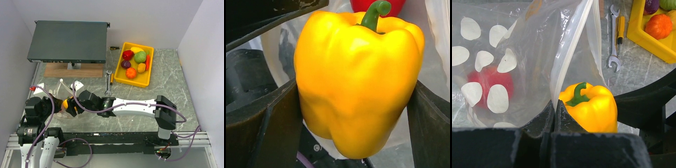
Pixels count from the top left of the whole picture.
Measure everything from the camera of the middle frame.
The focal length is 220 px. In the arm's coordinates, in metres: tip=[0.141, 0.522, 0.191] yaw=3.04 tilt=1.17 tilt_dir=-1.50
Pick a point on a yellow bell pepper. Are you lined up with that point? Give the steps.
Yellow bell pepper: pixel (359, 79)
Going straight down, the gripper lands at: (356, 80)
Gap right in the picture ≈ 0.021 m
Gap up in the picture ≈ -0.007 m
Picture right, in the arm's axes = (cos(yaw), sin(yaw)) = (cos(3.04), sin(3.04)) = (-0.995, 0.101)
Picture up, in the arm's axes = (-sin(yaw), cos(yaw)) = (-0.101, -0.995)
Move = gap right * picture right + gap up * picture up = 0.021 * (-0.995, 0.101) + (-0.007) * (-0.101, -0.995) = (-0.020, 0.009) m
New position = tip + move = (0.141, 0.522) + (-0.020, 0.009) = (0.121, 0.531) m
Length of the move = sqrt((-0.020)^2 + 0.009^2) = 0.022 m
Lined up (within 0.02 m)? 0.022 >= 0.02, so no
